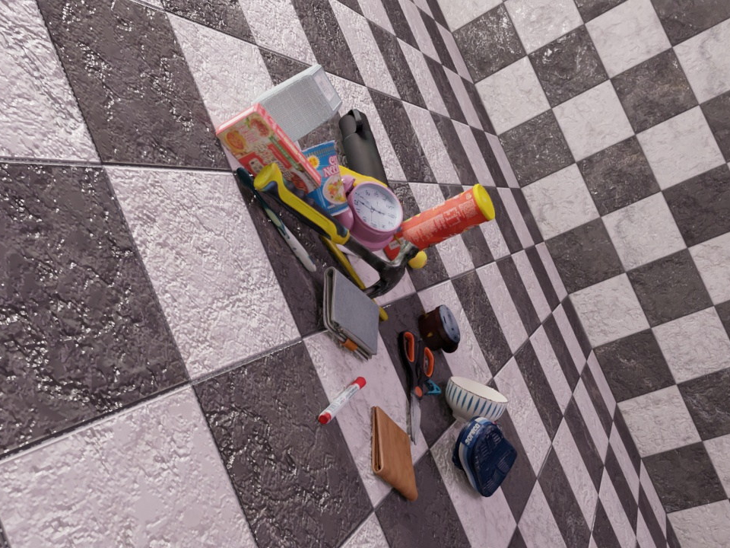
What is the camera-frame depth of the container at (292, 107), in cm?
112.1
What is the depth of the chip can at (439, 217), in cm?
132.2
